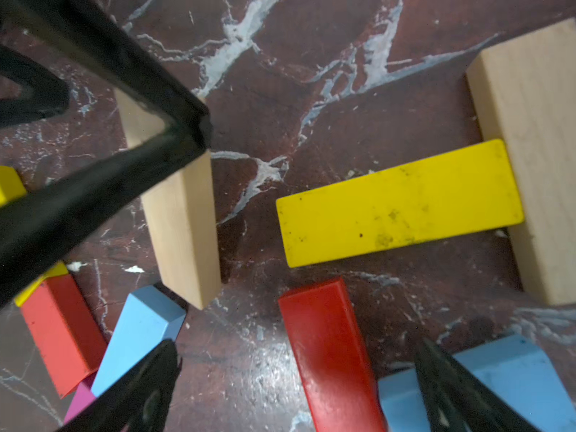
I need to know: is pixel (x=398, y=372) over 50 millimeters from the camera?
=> yes
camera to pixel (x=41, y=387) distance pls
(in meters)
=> The distance from the camera to pixel (x=41, y=387) is 0.174 meters.
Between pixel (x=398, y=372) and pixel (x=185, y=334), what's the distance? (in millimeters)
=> Going straight from pixel (x=398, y=372) to pixel (x=185, y=334) covers 113 millimeters.
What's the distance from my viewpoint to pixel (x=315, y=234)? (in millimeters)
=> In camera coordinates, pixel (x=315, y=234) has a depth of 105 millimeters.
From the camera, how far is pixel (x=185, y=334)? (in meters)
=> In this image, the depth of pixel (x=185, y=334) is roughly 0.141 meters.
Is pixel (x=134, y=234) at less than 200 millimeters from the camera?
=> yes
